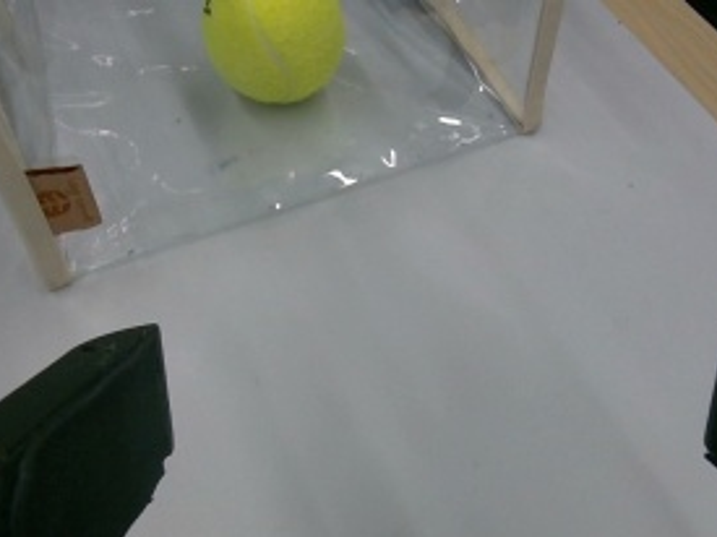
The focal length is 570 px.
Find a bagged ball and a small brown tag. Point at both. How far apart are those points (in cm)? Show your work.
Bagged ball: at (275, 45), depth ≈ 24.7 cm
Small brown tag: at (53, 199), depth ≈ 19.7 cm
Offset in the image plane ≈ 10.3 cm
Depth offset = 24.7 - 19.7 = 5.0 cm
Total distance = √(offset in the image plane² + depth offset²) = √(10.3² + 5.0²) = 11.4 cm
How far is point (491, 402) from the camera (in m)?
0.229
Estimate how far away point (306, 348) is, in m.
0.230
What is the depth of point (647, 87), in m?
0.336
